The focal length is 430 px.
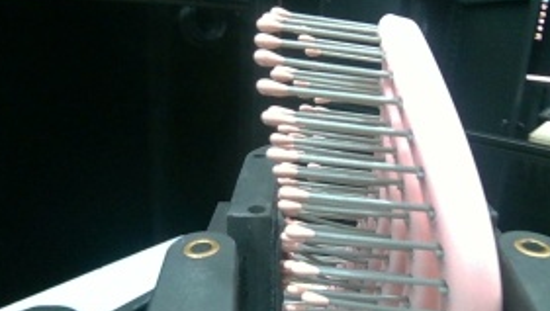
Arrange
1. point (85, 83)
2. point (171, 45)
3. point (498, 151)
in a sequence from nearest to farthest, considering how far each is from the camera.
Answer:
1. point (498, 151)
2. point (85, 83)
3. point (171, 45)

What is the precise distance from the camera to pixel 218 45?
1.431 m

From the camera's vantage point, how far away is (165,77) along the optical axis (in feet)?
4.375

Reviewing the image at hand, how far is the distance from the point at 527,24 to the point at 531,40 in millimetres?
51

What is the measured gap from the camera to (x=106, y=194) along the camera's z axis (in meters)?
1.304

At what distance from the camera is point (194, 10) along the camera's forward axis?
1313 millimetres

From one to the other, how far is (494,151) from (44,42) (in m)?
1.111

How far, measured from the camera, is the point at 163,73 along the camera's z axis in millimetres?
1324

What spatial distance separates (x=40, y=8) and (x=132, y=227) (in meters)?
0.689

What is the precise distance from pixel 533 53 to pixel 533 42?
0.123ft

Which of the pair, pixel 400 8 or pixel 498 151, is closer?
pixel 498 151

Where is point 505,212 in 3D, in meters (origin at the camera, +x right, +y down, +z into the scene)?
(0.871, 0.215, 1.541)

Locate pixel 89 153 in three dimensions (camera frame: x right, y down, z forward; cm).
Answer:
(-51.7, -0.6, 123.1)

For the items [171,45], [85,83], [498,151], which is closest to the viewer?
[498,151]

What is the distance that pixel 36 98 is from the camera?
109.2 centimetres

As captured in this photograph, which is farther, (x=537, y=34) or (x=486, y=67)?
(x=486, y=67)

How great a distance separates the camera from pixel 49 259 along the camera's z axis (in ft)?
4.047

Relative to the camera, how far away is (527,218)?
58.66 inches

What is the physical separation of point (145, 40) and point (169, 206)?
1.810 feet

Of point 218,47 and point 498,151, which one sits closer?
point 498,151

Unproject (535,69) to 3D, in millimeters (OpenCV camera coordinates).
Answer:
(851, -281, 1321)

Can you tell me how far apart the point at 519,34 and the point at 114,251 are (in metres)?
1.492

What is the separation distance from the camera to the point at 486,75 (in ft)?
4.950
